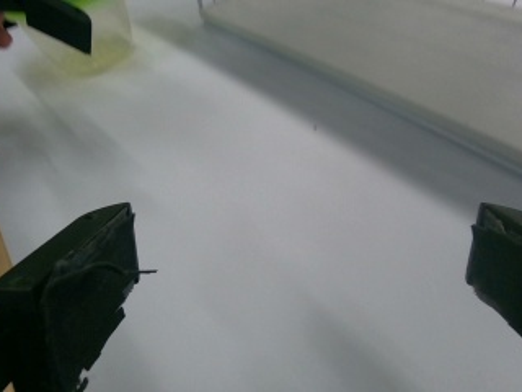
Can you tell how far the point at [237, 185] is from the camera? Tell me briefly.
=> About 21.9 cm.
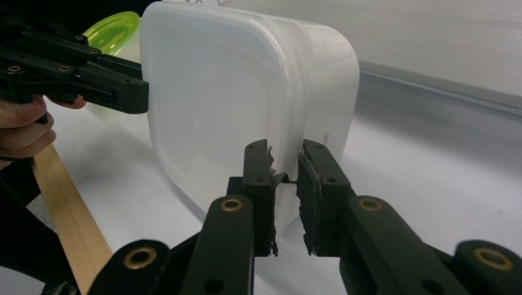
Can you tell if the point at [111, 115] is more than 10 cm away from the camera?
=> yes
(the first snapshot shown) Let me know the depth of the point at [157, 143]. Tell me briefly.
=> The camera is 25.4 cm from the point at [157, 143].
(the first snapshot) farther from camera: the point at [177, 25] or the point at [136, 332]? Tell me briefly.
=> the point at [177, 25]
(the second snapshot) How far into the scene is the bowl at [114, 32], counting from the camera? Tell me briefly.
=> It's 31.9 cm away.
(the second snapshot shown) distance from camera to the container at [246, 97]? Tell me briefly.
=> 12.2 cm from the camera.
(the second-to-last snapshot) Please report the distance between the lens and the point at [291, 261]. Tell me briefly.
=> Its depth is about 18.0 cm.
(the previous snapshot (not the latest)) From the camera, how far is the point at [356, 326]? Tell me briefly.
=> It's roughly 15.6 cm from the lens.
